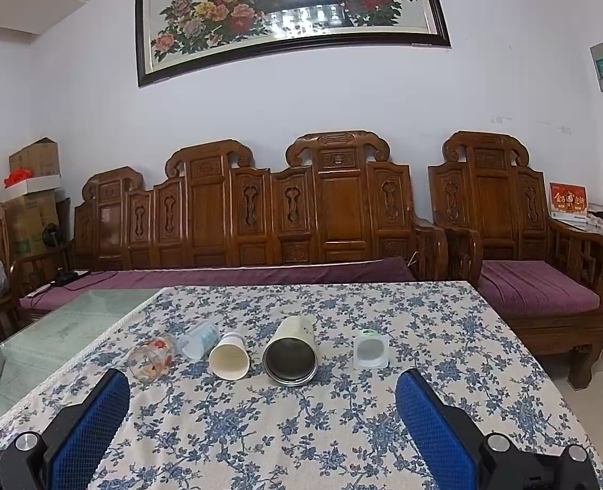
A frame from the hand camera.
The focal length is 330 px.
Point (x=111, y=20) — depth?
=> The depth is 1.619 m.
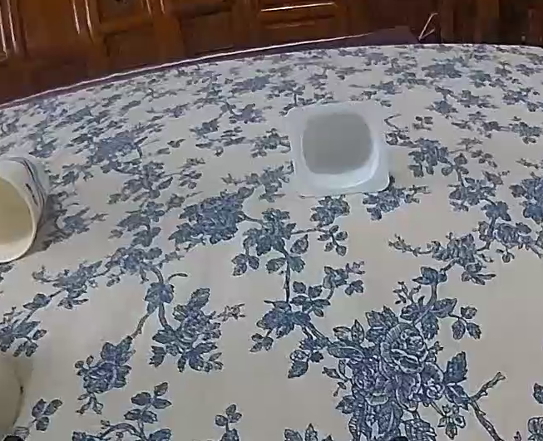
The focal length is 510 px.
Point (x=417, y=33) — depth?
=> The depth is 1.211 m.
